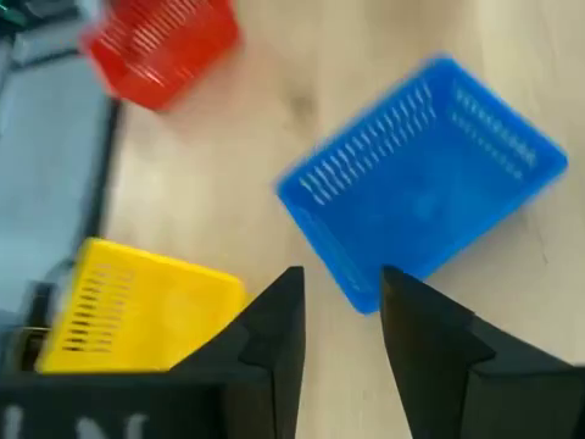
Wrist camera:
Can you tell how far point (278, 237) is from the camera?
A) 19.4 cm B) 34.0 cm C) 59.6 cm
B
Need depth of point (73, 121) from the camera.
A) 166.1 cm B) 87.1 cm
A
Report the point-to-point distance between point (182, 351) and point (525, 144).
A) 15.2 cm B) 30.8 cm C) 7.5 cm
B
